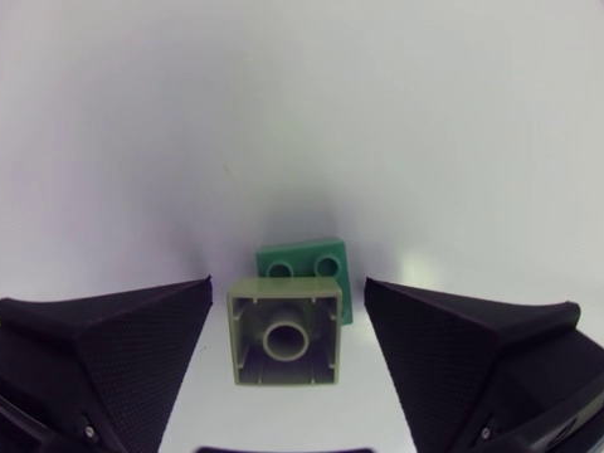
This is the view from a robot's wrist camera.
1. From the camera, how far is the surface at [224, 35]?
Approximately 4.4 inches.
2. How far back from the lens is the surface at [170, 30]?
Approximately 4.3 inches.
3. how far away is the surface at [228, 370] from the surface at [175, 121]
Approximately 4.7 inches.
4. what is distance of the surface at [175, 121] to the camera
Approximately 4.5 inches.
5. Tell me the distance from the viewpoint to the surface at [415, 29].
Approximately 4.4 inches.
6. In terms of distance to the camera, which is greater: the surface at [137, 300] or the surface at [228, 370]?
The surface at [228, 370].
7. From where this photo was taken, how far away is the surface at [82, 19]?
Approximately 4.2 inches.
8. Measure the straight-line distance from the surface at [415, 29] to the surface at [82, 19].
Approximately 8.1 inches.
